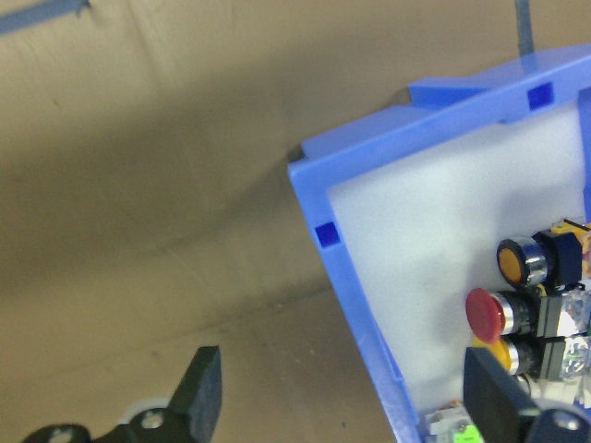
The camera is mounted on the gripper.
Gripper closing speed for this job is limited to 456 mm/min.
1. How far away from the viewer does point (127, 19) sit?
Approximately 266 mm.
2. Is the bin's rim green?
No, it's blue.
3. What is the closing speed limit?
The closing speed limit is 456 mm/min.
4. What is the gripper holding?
Nothing, its jaws are open.
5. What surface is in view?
It is a flat brown surface that looks like cardboard.
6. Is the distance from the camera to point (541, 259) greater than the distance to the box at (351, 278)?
yes
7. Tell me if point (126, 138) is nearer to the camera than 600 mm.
yes
